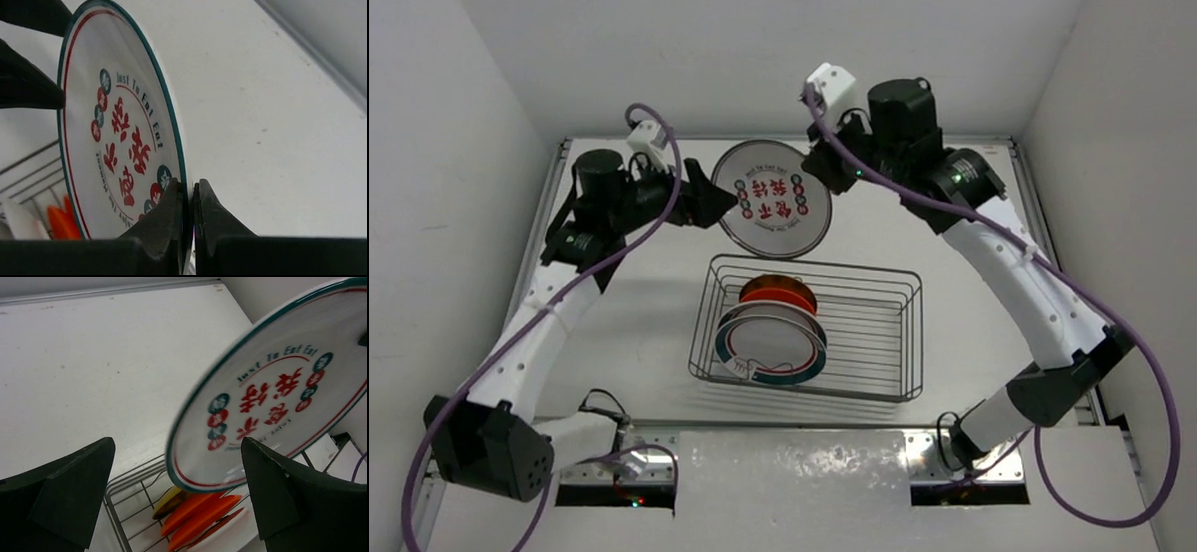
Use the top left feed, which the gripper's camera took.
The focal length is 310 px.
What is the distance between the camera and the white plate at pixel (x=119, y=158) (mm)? Around 212 millimeters.
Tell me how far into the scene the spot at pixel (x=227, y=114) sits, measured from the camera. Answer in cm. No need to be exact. Around 56 centimeters.
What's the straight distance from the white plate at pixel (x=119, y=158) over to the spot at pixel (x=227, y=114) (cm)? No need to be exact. Around 38 centimeters.
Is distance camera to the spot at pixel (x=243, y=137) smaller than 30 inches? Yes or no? Yes.
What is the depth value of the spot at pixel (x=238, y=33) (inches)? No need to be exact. Around 24 inches.
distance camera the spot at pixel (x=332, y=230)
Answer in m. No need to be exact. Around 0.52 meters.
